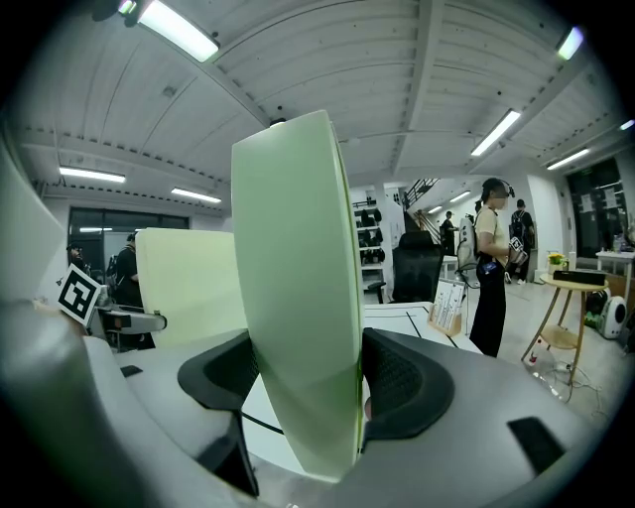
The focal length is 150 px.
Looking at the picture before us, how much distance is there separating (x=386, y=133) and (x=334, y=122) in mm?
795

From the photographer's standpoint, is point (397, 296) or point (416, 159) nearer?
point (397, 296)

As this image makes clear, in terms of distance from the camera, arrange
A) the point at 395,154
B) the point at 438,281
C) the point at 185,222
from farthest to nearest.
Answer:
the point at 185,222, the point at 395,154, the point at 438,281

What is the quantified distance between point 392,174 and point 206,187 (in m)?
4.251

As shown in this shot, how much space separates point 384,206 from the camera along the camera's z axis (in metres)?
3.303

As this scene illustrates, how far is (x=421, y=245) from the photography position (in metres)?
1.264

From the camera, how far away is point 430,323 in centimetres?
37.5

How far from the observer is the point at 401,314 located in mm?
497

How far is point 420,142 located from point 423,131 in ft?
1.838

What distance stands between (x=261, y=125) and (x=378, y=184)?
2920mm

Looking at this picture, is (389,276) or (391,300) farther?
(389,276)

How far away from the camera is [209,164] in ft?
7.431

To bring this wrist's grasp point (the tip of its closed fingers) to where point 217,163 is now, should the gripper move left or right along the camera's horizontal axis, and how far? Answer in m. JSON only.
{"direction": "left", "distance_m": 1.828}

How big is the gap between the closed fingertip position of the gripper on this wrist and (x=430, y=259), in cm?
152.4

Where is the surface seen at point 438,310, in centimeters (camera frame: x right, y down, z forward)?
(37.4, 16.7, 36.0)

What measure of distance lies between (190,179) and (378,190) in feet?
13.658

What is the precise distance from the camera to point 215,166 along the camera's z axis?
7.768 feet

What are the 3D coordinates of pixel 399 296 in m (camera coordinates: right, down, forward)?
(0.886, 0.433, 1.404)

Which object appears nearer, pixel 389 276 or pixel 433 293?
pixel 433 293

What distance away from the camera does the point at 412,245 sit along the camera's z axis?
1330 mm

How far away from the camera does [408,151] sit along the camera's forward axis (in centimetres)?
236.8

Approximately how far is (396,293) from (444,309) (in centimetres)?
122.4

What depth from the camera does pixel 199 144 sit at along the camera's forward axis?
1.690 meters

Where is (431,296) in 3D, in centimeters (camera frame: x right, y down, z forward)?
(109.9, 39.1, 117.0)

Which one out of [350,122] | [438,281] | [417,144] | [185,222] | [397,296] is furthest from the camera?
[185,222]

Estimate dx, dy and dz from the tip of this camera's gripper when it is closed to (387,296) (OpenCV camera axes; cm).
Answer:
(150.5, 79.8, 271.4)

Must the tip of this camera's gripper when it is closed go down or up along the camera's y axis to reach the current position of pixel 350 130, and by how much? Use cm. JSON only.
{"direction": "up", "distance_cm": 202.8}
